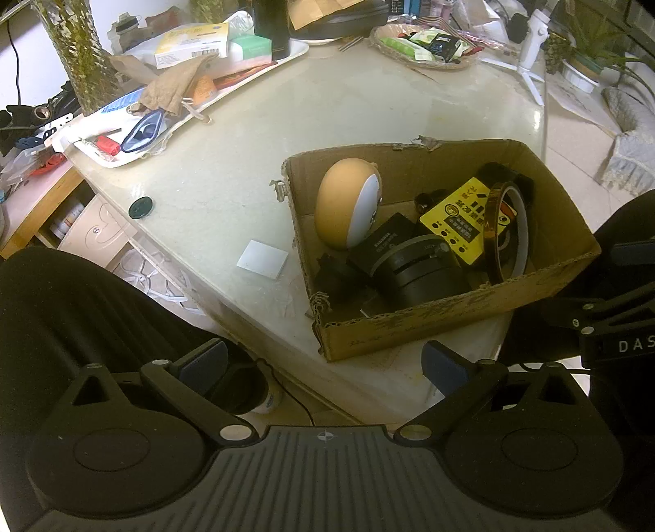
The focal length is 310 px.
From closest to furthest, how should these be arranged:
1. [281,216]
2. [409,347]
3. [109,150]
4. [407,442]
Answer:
[407,442], [409,347], [281,216], [109,150]

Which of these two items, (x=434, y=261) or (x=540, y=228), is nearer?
(x=434, y=261)

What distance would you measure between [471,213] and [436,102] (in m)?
0.281

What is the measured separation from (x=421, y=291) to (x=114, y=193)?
0.363m

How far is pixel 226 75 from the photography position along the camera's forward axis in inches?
15.71

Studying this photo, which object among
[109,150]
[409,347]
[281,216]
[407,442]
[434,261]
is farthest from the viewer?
[109,150]

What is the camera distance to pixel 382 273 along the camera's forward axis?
0.611ft

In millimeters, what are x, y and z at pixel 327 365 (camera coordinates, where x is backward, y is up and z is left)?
(-216, -68, -2)

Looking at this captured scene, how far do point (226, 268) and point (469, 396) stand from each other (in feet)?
0.737

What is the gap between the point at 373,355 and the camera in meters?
0.218

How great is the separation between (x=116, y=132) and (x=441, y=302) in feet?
1.673

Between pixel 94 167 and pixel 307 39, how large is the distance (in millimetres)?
465

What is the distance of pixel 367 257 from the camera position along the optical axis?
0.233m

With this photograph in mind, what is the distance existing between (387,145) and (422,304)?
0.440ft

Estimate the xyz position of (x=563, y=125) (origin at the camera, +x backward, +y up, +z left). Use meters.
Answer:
(-0.889, 0.638, -1.034)

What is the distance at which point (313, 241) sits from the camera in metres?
0.255

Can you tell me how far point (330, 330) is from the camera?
15.3 centimetres

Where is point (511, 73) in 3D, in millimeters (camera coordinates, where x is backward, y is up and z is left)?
(-496, 467, -436)

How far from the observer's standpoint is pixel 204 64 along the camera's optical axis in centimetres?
32.0

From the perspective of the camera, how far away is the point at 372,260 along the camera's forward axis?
0.761 feet

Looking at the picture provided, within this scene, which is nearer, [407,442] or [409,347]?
[407,442]

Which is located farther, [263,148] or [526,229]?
[263,148]

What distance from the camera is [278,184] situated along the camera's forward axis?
7.86 inches
